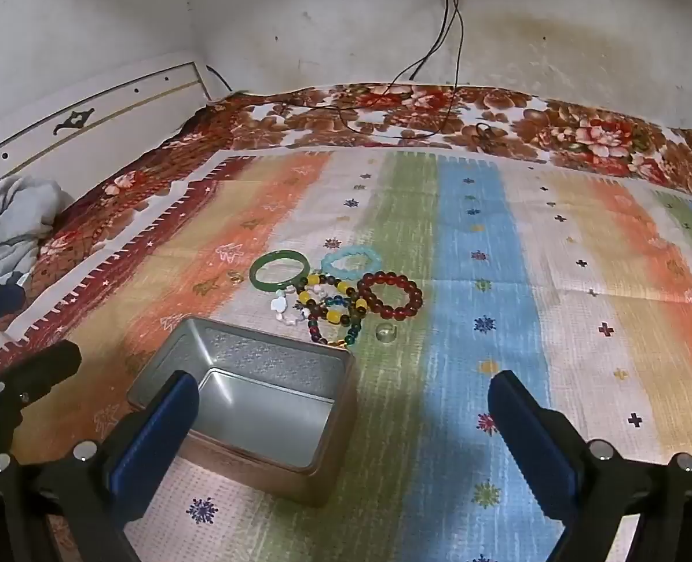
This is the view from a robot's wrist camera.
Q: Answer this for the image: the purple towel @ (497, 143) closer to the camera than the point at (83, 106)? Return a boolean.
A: I can't tell, because I don't see any purple towel.
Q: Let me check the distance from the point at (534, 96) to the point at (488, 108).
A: 6.3 inches
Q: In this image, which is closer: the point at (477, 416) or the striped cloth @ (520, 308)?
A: The point at (477, 416)
